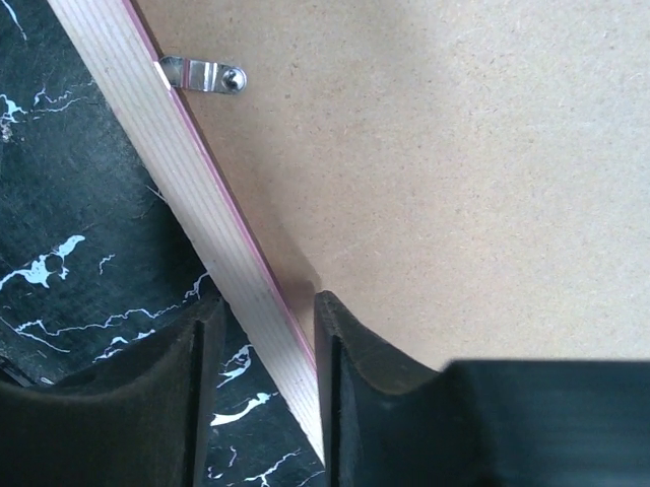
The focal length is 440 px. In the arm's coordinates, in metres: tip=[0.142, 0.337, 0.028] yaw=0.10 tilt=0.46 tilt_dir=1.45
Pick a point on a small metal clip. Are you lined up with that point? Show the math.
Small metal clip: pixel (198, 75)
Going straight down, the gripper lands at: (266, 299)
Gap right in the picture ≈ -0.017 m
Gap up in the picture ≈ 0.071 m
Picture right, in the arm's axes = (cos(yaw), sin(yaw)) = (cos(0.10), sin(0.10)) = (0.995, 0.100)
Picture up, in the arm's axes = (-sin(yaw), cos(yaw)) = (-0.100, 0.995)
Move = gap right × picture right + gap up × picture up = -0.017 × (0.995, 0.100) + 0.071 × (-0.100, 0.995) = (-0.024, 0.069) m
Goal = tip + move = (0.142, 0.337) + (-0.024, 0.069) = (0.118, 0.406) m
Length of the move = √((-0.024)² + 0.069²) = 0.073 m
Lined up (within 0.02 m)? 0.073 ≥ 0.02, so no
